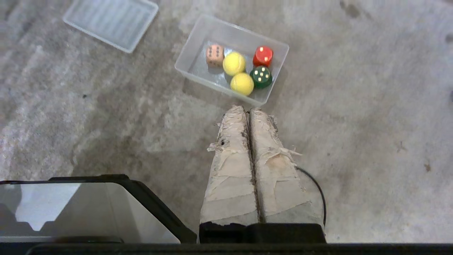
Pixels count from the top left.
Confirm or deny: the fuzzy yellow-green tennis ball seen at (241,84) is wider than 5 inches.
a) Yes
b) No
b)
